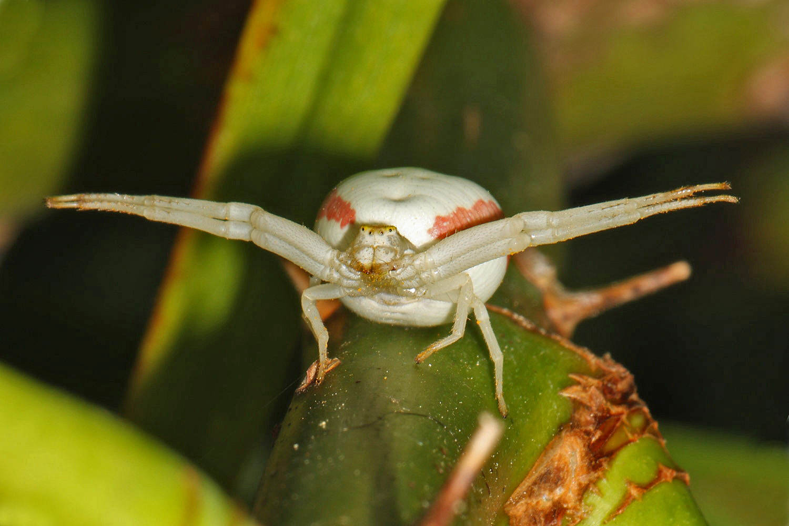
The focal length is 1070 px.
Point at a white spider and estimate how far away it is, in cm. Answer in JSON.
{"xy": [402, 244], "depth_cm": 4.4}
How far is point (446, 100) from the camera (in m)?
0.055
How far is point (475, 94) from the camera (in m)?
0.056
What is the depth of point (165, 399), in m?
0.049
